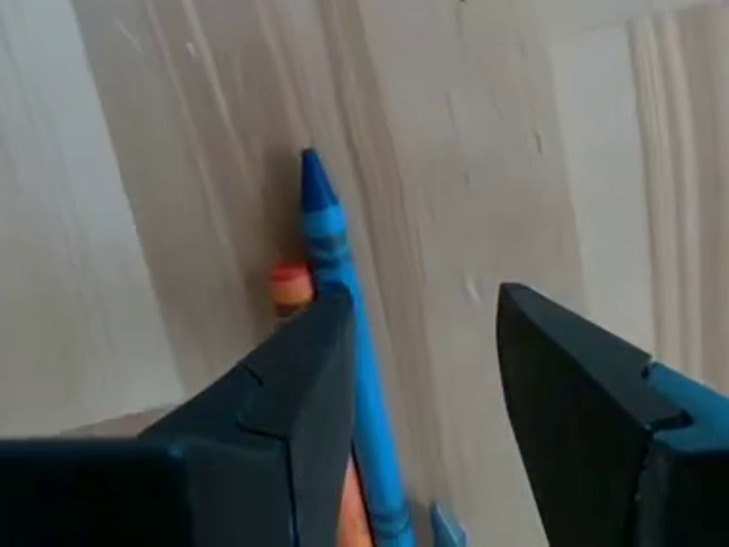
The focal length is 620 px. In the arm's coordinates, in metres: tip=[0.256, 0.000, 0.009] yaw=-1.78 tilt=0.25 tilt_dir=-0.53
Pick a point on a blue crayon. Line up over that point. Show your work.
Blue crayon: at (324, 222)
Spot straight below the gripper: (419, 278)
Gap right in the picture: about -0.020 m
Gap up in the picture: about 0.013 m
Picture right, in the arm's axes = (cos(yaw), sin(yaw)) = (cos(-1.78), sin(-1.78)) = (-0.208, -0.978)
Picture up, in the arm's axes = (-sin(yaw), cos(yaw)) = (0.978, -0.208)
Move = gap right * picture right + gap up * picture up = -0.020 * (-0.208, -0.978) + 0.013 * (0.978, -0.208) = (0.017, 0.017) m
Goal = tip + move = (0.256, 0.000) + (0.017, 0.017) = (0.273, 0.017) m
Length of the move = sqrt(0.017^2 + 0.017^2) = 0.024 m
Lined up before the move (within 0.02 m)? 0.024 >= 0.02, so no
